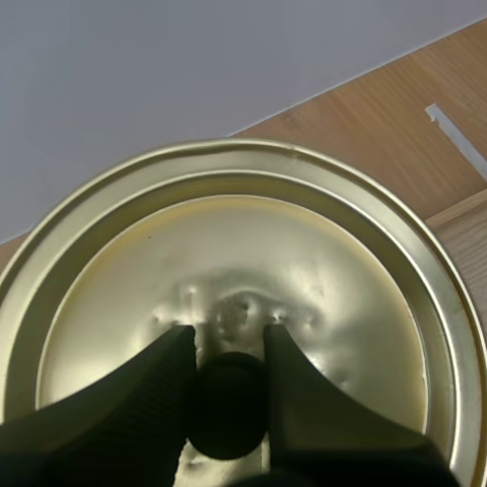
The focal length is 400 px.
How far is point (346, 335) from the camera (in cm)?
13.9
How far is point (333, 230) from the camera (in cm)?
14.3
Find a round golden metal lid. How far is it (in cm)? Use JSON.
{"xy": [227, 237], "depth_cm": 14.2}
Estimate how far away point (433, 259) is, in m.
0.134
